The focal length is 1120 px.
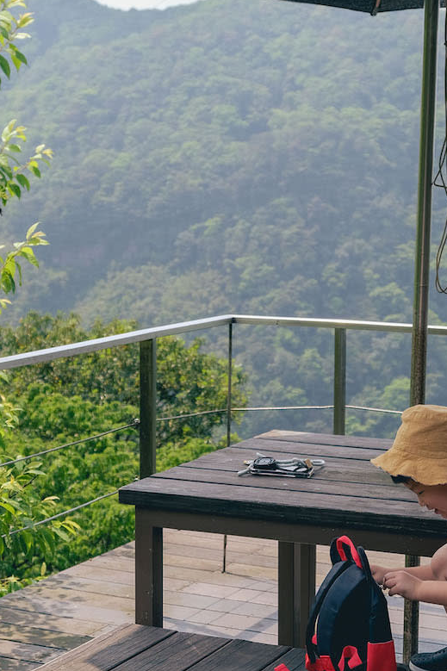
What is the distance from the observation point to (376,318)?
26765 mm

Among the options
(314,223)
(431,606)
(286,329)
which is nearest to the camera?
(431,606)

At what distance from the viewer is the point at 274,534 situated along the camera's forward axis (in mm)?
2276

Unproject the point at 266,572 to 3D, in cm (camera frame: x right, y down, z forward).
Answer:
(16, 90, 426)

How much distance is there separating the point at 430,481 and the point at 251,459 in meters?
0.82

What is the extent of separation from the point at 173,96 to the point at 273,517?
30.4 meters

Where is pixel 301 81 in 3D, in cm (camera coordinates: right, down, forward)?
(216, -710, 3096)

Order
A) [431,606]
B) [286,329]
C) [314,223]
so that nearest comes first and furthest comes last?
[431,606]
[286,329]
[314,223]

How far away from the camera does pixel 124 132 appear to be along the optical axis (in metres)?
31.1

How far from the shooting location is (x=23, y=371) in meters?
12.4

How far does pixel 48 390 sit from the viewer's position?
11993mm

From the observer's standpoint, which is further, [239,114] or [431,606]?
[239,114]

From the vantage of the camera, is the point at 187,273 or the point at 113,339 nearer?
the point at 113,339

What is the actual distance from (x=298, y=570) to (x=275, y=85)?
2950 cm

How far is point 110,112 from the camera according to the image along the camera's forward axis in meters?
31.4

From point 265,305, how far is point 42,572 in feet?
65.1

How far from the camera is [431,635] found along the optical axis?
11.6 ft

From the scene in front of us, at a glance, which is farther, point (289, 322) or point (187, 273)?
point (187, 273)

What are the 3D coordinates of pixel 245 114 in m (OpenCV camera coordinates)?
(0.60, -6.21, 31.19)

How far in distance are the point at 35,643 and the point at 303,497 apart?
1529mm

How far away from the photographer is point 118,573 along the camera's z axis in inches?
168

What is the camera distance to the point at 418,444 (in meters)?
1.97

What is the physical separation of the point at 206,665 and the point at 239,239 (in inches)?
1074
